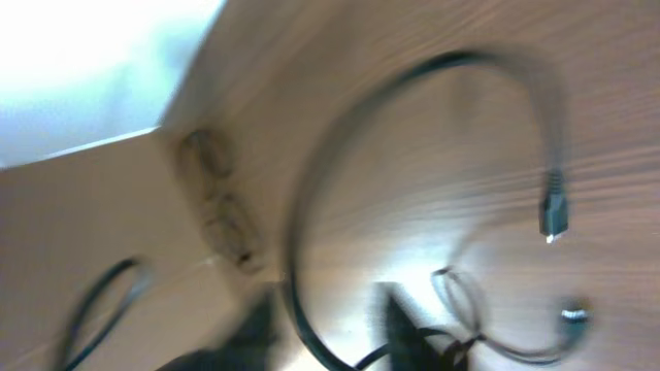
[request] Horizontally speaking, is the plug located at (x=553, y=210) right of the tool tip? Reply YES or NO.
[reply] YES
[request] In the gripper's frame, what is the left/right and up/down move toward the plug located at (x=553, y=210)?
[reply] right 20.0 centimetres, down 7.3 centimetres
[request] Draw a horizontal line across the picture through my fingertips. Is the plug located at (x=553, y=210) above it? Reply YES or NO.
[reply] YES
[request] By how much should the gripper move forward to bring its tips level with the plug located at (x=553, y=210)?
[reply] approximately 18.9 centimetres
